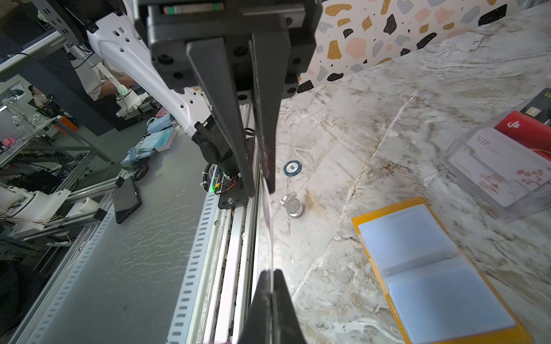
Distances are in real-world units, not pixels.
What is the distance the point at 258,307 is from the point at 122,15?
1.404 feet

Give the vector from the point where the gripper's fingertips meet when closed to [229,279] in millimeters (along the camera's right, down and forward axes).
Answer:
(-69, 121, 228)

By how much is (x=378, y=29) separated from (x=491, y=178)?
0.467 metres

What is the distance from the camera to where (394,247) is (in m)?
0.254

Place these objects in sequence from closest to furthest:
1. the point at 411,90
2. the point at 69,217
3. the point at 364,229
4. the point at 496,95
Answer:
1. the point at 364,229
2. the point at 496,95
3. the point at 411,90
4. the point at 69,217

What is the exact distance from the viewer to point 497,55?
392mm

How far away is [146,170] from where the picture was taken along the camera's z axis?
2.083ft

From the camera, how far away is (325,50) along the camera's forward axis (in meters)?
0.570

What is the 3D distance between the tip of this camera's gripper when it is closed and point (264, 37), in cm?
11.5

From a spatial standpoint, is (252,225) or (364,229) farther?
(252,225)

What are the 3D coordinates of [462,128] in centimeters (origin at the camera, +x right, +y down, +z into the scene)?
(32.6, -6.6, 32.9)

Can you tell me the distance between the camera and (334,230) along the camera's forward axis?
30.7 centimetres

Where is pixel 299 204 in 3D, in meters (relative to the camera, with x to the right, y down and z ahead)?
(0.050, 0.057, 0.340)

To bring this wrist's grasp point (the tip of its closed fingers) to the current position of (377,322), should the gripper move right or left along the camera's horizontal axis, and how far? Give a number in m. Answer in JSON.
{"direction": "right", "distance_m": 0.125}

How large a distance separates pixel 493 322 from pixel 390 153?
233 mm

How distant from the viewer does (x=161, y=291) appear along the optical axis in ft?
1.166

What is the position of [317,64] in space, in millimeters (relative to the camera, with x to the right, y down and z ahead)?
(141, -305, 597)

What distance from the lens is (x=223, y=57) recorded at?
97 mm

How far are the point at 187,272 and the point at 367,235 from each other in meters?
0.316

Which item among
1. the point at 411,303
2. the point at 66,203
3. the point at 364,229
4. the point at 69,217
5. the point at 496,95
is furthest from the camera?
the point at 66,203

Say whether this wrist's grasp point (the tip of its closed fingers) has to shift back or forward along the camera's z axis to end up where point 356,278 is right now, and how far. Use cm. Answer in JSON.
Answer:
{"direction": "forward", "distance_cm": 16.4}

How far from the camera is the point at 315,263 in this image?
0.289 meters

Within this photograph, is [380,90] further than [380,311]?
Yes

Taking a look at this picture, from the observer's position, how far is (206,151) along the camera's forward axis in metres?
0.381

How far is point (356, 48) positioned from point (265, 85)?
602 mm

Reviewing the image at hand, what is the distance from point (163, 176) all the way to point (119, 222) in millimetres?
157
